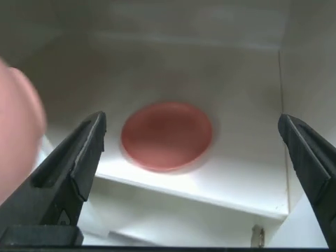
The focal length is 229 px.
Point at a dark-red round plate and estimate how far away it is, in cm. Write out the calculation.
Position in the image: (166, 135)
Endpoints: (120, 137), (212, 137)
Apparent span = 212 - 120 = 92 px
Physical span ≈ 17.3 cm
Depth = focal length * physical span / apparent span = 229 * 17.3 / 92 = 43.1 cm
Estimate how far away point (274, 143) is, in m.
0.427
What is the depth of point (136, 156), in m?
0.404
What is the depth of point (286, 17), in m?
0.564
